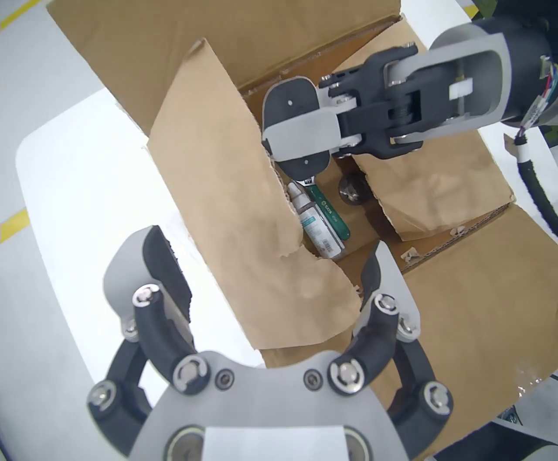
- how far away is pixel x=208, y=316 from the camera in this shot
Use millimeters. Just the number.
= 357
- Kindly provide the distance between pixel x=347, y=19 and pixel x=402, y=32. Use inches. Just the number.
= 2.5
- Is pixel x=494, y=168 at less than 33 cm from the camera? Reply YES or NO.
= YES
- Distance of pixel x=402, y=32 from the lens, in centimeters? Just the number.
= 20.7
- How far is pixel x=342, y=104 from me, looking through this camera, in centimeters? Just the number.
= 10.5
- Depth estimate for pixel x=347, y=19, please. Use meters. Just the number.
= 0.199
